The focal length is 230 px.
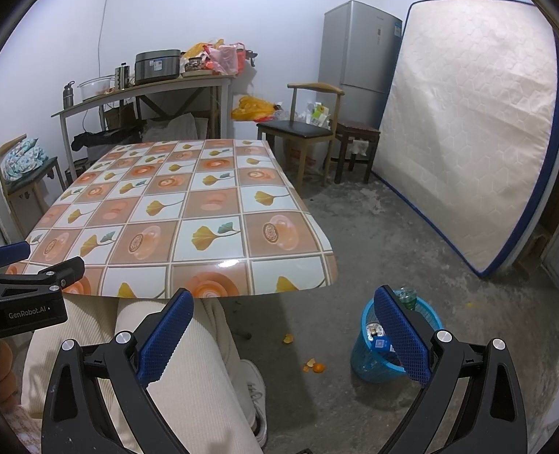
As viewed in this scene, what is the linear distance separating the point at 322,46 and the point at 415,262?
2248 millimetres

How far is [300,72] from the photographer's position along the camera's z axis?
6.444 ft

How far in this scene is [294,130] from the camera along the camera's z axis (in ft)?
3.969

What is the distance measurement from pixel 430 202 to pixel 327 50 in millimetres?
1724

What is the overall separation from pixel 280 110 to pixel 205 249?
6.948 feet

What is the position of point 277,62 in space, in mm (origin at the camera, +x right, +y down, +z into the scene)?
(-32, -1702, 1876)

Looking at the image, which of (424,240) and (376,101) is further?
(376,101)

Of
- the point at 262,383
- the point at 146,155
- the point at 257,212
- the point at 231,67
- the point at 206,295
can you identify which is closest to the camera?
the point at 206,295

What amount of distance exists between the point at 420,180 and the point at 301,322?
1.265 metres

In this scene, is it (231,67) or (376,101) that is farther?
(376,101)

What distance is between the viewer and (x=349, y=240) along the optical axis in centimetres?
107.1

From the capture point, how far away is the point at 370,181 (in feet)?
5.630

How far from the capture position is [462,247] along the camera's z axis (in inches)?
39.17

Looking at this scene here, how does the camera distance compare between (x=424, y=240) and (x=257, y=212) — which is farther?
(x=424, y=240)

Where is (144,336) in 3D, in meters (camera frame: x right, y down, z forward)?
(-0.053, 0.042, 0.068)

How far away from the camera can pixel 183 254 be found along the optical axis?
26.7 cm

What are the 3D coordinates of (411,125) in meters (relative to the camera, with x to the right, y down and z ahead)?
(0.972, -0.756, 1.337)

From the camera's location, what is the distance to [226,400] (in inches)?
7.16

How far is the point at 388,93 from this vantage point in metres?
1.618

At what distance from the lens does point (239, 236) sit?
304 mm

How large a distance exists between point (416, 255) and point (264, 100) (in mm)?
2030

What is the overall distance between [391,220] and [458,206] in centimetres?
45.3

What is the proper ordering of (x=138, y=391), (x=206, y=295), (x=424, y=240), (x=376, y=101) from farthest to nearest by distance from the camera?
(x=376, y=101), (x=424, y=240), (x=206, y=295), (x=138, y=391)
